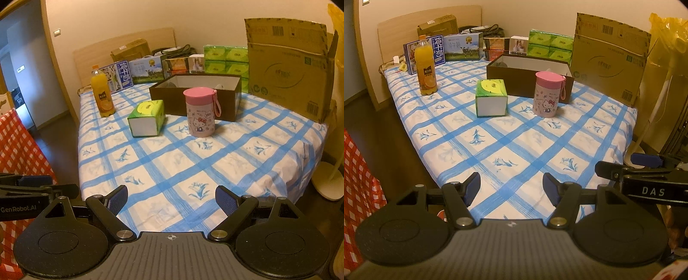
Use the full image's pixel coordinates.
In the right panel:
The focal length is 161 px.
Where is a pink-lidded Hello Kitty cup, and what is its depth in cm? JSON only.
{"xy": [547, 95], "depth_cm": 48.4}
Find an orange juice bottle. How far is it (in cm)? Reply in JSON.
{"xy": [426, 66], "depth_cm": 56.7}
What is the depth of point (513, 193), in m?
0.320
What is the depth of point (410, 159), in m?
1.027
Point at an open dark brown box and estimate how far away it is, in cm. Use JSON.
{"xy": [529, 74], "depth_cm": 56.4}
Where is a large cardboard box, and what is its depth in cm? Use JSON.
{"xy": [610, 58], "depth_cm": 60.3}
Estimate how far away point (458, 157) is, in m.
0.384
